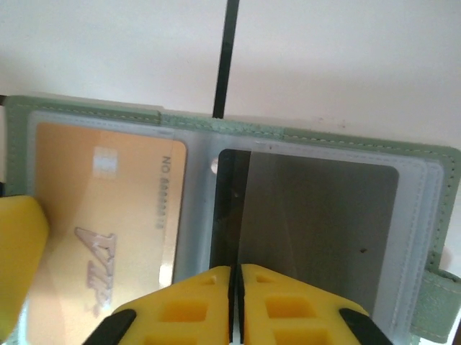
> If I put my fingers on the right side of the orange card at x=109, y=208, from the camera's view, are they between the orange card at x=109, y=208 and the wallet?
yes
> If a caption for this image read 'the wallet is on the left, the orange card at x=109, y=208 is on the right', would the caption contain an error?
yes
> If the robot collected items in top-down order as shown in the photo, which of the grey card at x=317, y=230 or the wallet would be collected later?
the grey card
